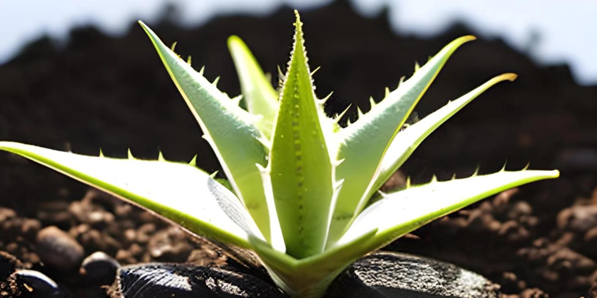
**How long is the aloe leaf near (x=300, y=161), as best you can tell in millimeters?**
105

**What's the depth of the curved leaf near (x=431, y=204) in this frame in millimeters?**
377

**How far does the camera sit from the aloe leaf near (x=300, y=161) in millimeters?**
359

